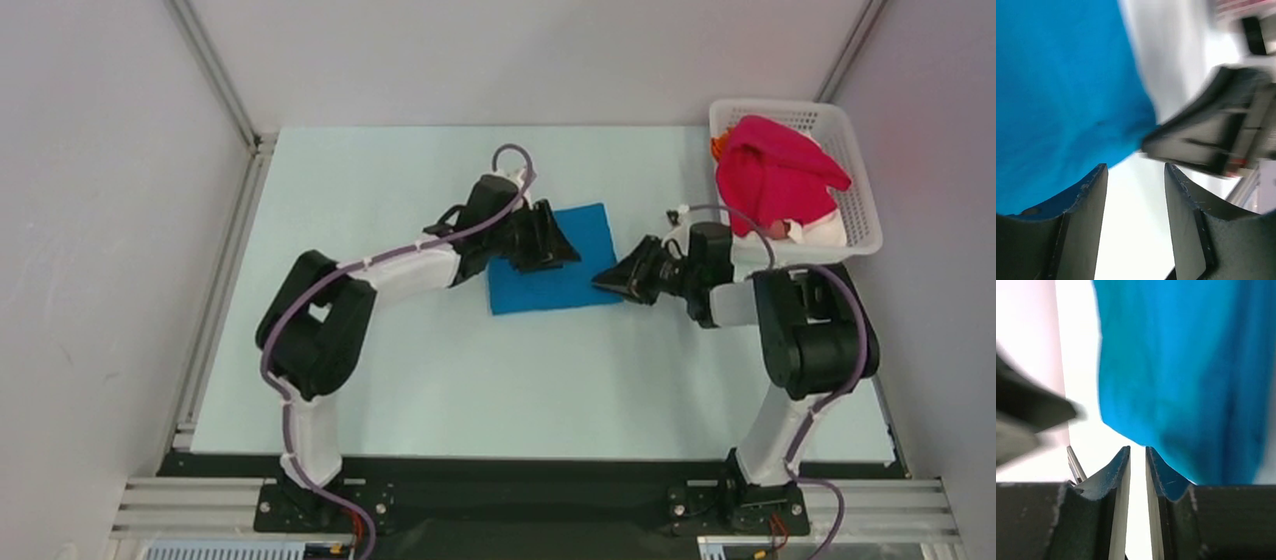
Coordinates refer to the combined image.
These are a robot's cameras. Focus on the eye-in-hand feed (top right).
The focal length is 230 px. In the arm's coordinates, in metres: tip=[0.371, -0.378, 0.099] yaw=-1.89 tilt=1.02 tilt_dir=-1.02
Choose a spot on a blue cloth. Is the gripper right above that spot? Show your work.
Blue cloth: pixel (1036, 99)
Spot straight below the gripper: (1071, 151)
Error right in the picture ≈ -0.028 m
Error up in the picture ≈ 0.046 m
Picture right, in the arm's axes = (cos(yaw), sin(yaw)) = (cos(-1.89), sin(-1.89)) = (-0.314, -0.949)
Picture up, in the arm's axes = (-sin(yaw), cos(yaw)) = (0.949, -0.314)
Move = error right × picture right + error up × picture up = -0.028 × (-0.314, -0.949) + 0.046 × (0.949, -0.314) = (0.052, 0.012) m
New position = tip + move = (0.371, -0.378) + (0.052, 0.012) = (0.423, -0.366) m
Distance to move = √(0.052² + 0.012²) = 0.053 m
Lined up (within 0.02 m)? 0.053 ≥ 0.02, so no
